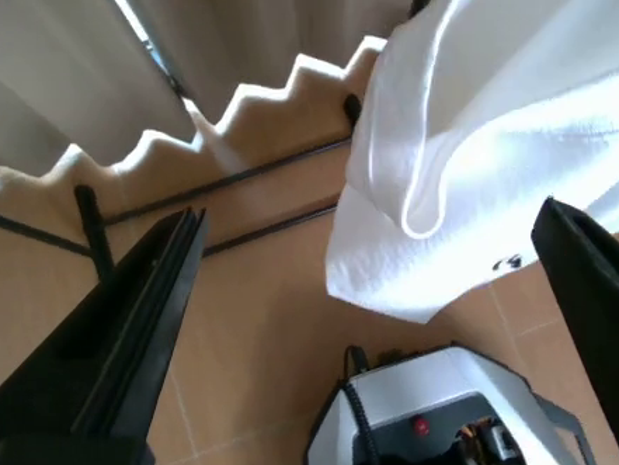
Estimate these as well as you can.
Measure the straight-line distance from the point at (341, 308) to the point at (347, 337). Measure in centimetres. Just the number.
7.3

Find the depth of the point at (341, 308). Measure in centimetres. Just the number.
111.7

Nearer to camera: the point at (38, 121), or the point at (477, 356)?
point at (477, 356)

